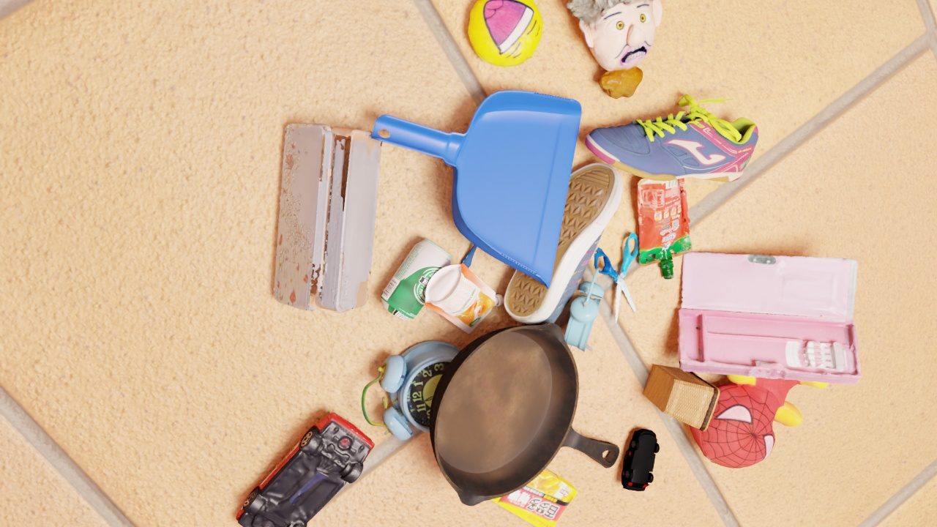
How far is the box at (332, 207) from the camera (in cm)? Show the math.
Edge pixels: (324, 125), (310, 309)
True span across the line of sight ≈ 22.0 cm
Span in pixels = √((324 - 310)² + (309 - 125)²) = 185 px
Focal length ≈ 670 px
Depth = focal length · true span / span in pixels = 670 · 22.0 / 185 = 79.7 cm
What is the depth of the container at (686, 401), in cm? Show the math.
Edge pixels: (646, 381), (714, 410)
True span across the line of sight ≈ 10.4 cm
Span in pixels = √((714 - 646)² + (410 - 381)²) = 74 px
Depth = focal length · true span / span in pixels = 670 · 10.4 / 74 = 94.2 cm
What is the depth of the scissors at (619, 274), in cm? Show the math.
Edge pixels: (634, 233), (634, 311)
True span across the line of sight ≈ 10.9 cm
Span in pixels = 311 - 233 = 78 px
Depth = focal length · true span / span in pixels = 670 · 10.9 / 78 = 93.6 cm
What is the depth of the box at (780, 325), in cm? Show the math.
Edge pixels: (678, 317), (853, 317)
True span across the line of sight ≈ 24.5 cm
Span in pixels = 853 - 678 = 175 px
Depth = focal length · true span / span in pixels = 670 · 24.5 / 175 = 93.8 cm
